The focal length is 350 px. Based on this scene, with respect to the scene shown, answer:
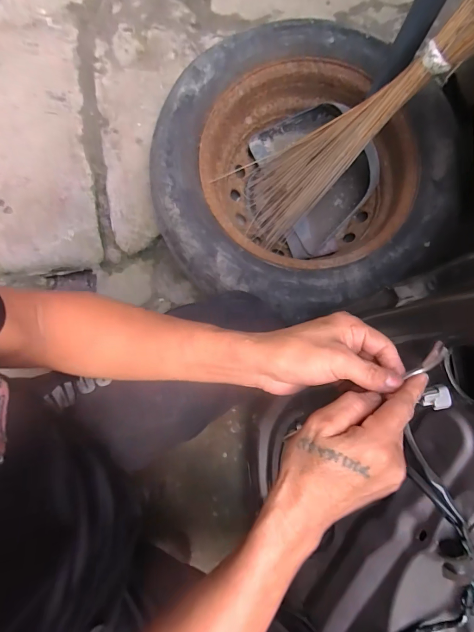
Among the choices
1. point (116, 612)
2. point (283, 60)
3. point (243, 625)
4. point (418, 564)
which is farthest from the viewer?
point (283, 60)

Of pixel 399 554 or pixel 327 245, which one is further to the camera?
pixel 327 245

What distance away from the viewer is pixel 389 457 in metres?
0.241

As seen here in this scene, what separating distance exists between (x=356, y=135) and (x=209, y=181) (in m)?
0.273

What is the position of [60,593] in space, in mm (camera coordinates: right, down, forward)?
(-145, 233, 294)

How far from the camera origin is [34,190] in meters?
0.831

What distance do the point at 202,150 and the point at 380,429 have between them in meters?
0.583

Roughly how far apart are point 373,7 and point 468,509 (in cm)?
118.9

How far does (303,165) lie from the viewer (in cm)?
59.6

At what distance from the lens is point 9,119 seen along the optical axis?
0.857 metres

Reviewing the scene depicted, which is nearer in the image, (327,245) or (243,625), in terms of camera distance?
(243,625)

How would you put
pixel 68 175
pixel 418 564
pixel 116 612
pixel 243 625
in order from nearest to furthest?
pixel 243 625
pixel 418 564
pixel 116 612
pixel 68 175

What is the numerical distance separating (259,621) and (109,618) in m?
0.257

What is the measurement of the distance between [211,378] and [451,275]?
0.873ft

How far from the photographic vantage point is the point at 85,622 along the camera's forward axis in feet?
1.261

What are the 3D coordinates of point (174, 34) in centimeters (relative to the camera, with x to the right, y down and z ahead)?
(-14.3, -66.8, 85.8)

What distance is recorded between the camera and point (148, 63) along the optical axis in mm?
875

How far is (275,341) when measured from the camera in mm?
297

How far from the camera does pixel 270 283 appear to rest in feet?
1.964

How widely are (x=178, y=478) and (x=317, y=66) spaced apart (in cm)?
87.7

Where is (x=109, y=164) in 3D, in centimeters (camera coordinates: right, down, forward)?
(-29.2, -35.1, 84.2)

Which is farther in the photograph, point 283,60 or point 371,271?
point 283,60

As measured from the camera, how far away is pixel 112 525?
0.452 meters
